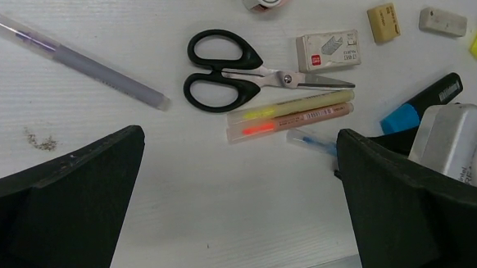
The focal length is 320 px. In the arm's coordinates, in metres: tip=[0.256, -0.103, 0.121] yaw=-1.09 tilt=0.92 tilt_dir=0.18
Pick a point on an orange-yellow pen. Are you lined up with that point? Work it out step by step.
Orange-yellow pen: pixel (248, 130)
Spot straight below the gripper: (192, 115)
Gap right in the image ≈ 0.046 m
Gap up in the image ≈ -0.014 m
Image right, in the arm's axes = (cos(yaw), sin(yaw)) = (cos(-1.09), sin(-1.09)) = (0.462, -0.887)
Image up, in the arm's axes = (-sin(yaw), cos(yaw)) = (0.887, 0.462)
Move = gap right · image right + gap up · image up = 0.046 · (0.462, -0.887) + (-0.014) · (0.887, 0.462) = (0.009, -0.047) m
Goal = tip + move = (0.256, -0.103) + (0.009, -0.047) = (0.265, -0.150) m
Distance to move = √(0.009² + (-0.047)²) = 0.048 m
Lined up (within 0.02 m)? 0.048 ≥ 0.02, so no
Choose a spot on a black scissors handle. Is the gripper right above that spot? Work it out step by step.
Black scissors handle: pixel (250, 61)
Spot straight below the gripper: (192, 115)
Gap right in the image ≈ 0.045 m
Gap up in the image ≈ 0.043 m
Image right, in the arm's axes = (cos(yaw), sin(yaw)) = (cos(-1.09), sin(-1.09)) = (0.462, -0.887)
Image up, in the arm's axes = (-sin(yaw), cos(yaw)) = (0.887, 0.462)
Move = gap right · image right + gap up · image up = 0.045 · (0.462, -0.887) + 0.043 · (0.887, 0.462) = (0.059, -0.020) m
Goal = tip + move = (0.256, -0.103) + (0.059, -0.020) = (0.315, -0.123) m
Distance to move = √(0.059² + (-0.020)²) = 0.062 m
Lined up (within 0.02 m)? 0.062 ≥ 0.02, so no
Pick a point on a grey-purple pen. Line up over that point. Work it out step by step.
Grey-purple pen: pixel (6, 28)
Spot straight below the gripper: (192, 115)
Gap right in the image ≈ -0.122 m
Gap up in the image ≈ 0.059 m
Image right, in the arm's axes = (cos(yaw), sin(yaw)) = (cos(-1.09), sin(-1.09)) = (0.462, -0.887)
Image up, in the arm's axes = (-sin(yaw), cos(yaw)) = (0.887, 0.462)
Move = gap right · image right + gap up · image up = -0.122 · (0.462, -0.887) + 0.059 · (0.887, 0.462) = (-0.004, 0.135) m
Goal = tip + move = (0.256, -0.103) + (-0.004, 0.135) = (0.252, 0.032) m
Distance to move = √((-0.004)² + 0.135²) = 0.135 m
Lined up before the move (within 0.02 m)? 0.135 ≥ 0.02, so no
